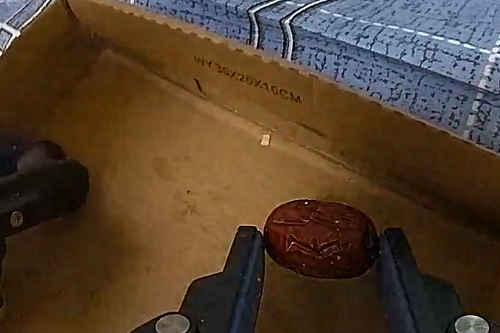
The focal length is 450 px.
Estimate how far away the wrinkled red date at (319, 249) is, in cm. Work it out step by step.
True span: about 2.1 cm
Edge pixels: (317, 280), (324, 200)
Span in the image = sqrt((324 - 317)^2 + (280 - 200)^2) = 80 px
Distance from the camera = focal length * true span / span in the image = 450 * 2.1 / 80 = 11.8 cm
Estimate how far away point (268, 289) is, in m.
0.130
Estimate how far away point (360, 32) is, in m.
0.156
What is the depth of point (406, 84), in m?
0.158
